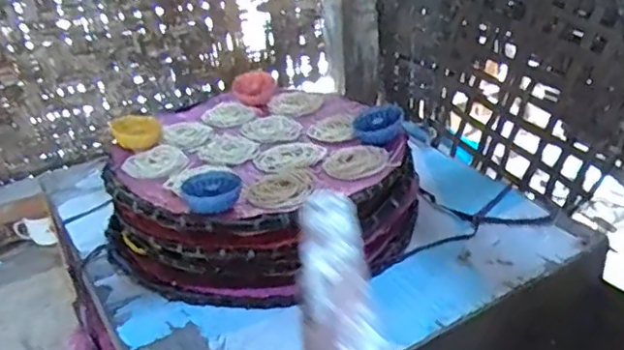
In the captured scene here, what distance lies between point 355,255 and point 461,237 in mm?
459

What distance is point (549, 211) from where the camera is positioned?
0.723 m

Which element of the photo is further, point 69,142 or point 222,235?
point 69,142

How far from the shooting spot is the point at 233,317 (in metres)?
0.615

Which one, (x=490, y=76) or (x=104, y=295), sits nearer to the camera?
(x=104, y=295)

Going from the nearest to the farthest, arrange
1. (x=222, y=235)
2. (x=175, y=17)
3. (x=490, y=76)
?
(x=222, y=235) < (x=490, y=76) < (x=175, y=17)

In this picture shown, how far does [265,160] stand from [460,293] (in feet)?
0.856

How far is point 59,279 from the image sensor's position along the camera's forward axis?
1041 mm

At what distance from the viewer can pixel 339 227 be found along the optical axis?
0.277 meters

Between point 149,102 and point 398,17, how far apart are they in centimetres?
52.4

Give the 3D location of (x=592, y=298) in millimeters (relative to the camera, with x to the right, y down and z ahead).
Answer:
(331, 146, 702)

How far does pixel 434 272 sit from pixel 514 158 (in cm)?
58.8

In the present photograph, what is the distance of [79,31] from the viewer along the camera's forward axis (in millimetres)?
1053

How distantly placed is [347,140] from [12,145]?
2.279 ft

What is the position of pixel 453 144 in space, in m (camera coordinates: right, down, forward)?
(0.253, -0.054, 1.059)

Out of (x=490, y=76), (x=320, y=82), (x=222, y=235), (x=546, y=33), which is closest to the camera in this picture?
(x=222, y=235)

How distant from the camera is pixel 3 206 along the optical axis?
40.41 inches

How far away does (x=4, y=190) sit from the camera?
105.0 centimetres

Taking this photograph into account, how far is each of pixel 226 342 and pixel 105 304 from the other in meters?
0.150

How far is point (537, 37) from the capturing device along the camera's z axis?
2.955 ft

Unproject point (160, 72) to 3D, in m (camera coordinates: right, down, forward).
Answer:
(-0.296, -0.202, 1.162)

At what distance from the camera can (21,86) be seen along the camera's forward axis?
1053 mm

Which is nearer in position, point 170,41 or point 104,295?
point 104,295
